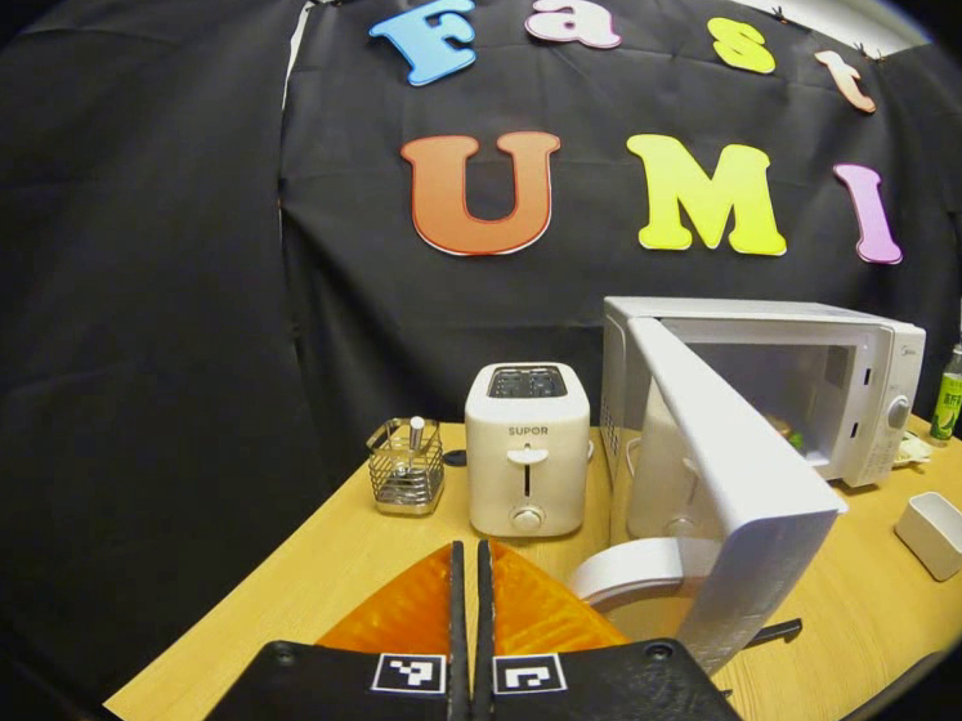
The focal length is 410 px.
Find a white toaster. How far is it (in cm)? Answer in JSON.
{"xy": [529, 404], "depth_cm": 39.0}
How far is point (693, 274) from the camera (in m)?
0.75
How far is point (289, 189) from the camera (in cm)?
74.3
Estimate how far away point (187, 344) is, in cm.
58.4
